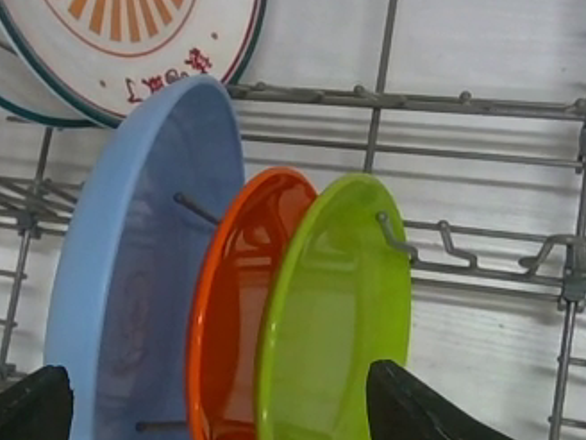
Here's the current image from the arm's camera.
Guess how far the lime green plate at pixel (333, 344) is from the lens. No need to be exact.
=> around 31 centimeters
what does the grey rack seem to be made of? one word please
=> metal
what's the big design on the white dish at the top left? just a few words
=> an orange sunburst with rays
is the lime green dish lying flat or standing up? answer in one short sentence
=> it's standing up on its edge.
